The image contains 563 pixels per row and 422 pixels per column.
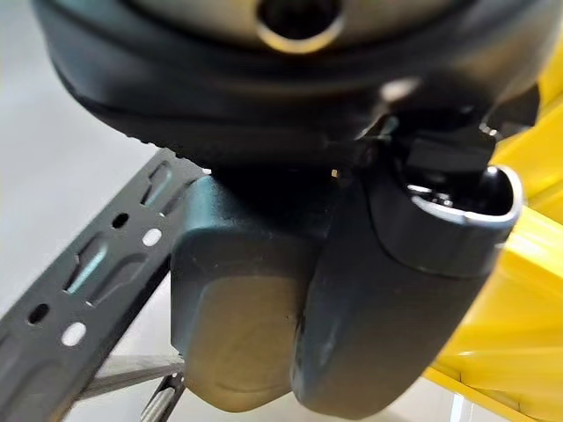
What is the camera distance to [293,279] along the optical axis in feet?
0.28

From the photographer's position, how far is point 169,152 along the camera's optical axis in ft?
0.60

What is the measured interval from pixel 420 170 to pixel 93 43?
0.227ft

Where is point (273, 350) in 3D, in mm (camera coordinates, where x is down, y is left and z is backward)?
(48, 8, -100)

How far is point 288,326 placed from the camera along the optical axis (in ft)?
0.31

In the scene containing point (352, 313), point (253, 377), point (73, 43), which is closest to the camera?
point (73, 43)

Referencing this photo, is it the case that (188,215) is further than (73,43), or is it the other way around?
(188,215)

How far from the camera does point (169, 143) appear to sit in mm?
66

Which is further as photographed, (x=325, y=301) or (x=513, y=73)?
(x=325, y=301)

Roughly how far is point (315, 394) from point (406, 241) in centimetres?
5.9

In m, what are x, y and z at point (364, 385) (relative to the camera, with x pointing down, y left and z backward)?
(0.048, -0.021, -0.077)

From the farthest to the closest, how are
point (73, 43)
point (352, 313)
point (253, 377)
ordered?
1. point (253, 377)
2. point (352, 313)
3. point (73, 43)

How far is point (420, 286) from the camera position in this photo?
2.45 inches

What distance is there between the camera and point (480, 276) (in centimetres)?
5.9

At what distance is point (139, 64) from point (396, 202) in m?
0.06

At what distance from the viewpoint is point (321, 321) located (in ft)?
0.27

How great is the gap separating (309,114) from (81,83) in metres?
0.05

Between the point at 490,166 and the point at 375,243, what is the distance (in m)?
0.03

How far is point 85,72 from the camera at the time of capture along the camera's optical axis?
0.05 m

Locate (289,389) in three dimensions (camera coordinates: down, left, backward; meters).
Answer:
(0.071, 0.002, -0.112)

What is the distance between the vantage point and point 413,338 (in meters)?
0.07

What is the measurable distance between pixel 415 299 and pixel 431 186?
27mm
